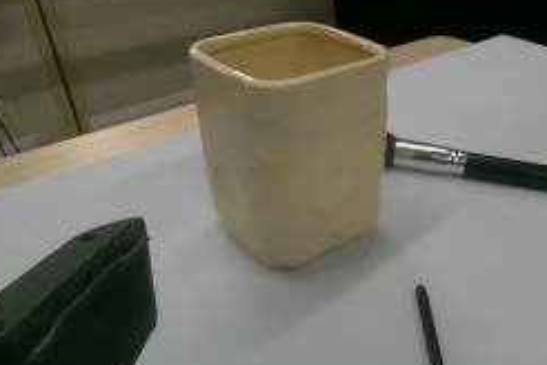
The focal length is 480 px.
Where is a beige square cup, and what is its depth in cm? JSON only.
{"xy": [265, 185], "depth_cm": 22.6}
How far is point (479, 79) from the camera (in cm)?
50.2
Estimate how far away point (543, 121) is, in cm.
42.1
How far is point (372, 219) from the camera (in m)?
0.282
